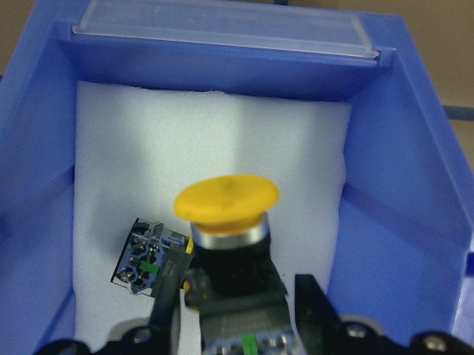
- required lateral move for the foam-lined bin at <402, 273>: Right
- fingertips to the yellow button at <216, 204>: 42 millimetres
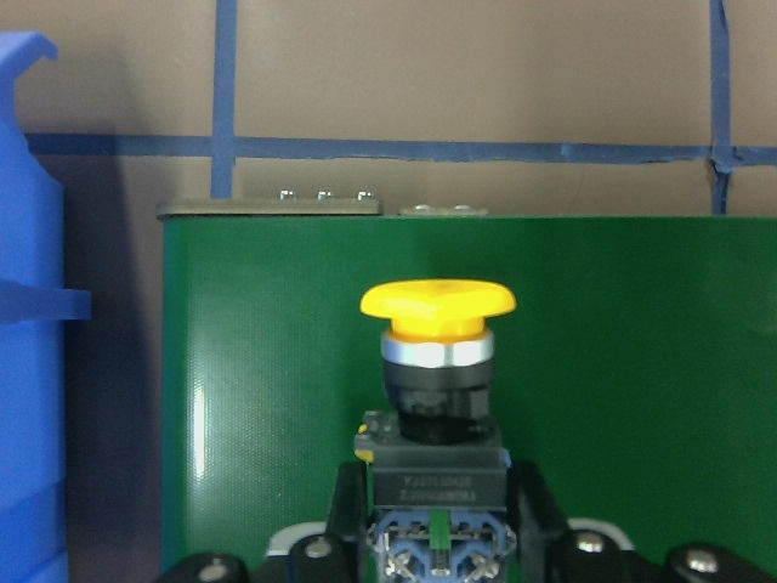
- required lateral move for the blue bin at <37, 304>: Left
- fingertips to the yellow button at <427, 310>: 56 millimetres
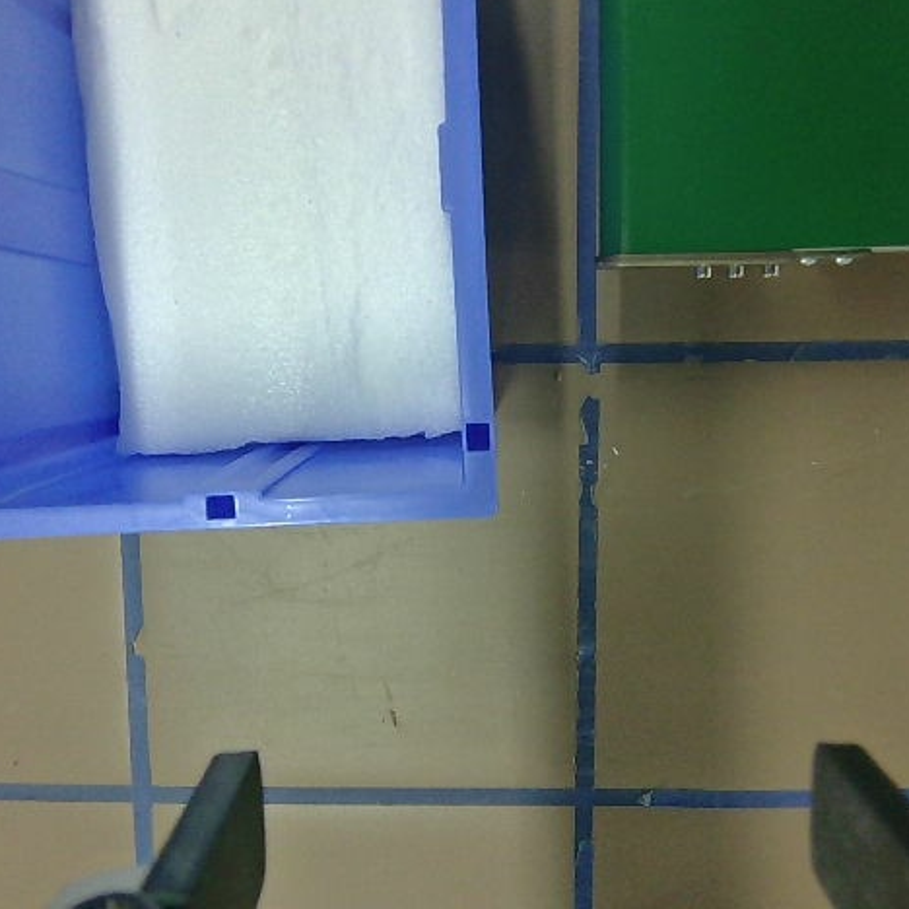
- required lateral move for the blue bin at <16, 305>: Left
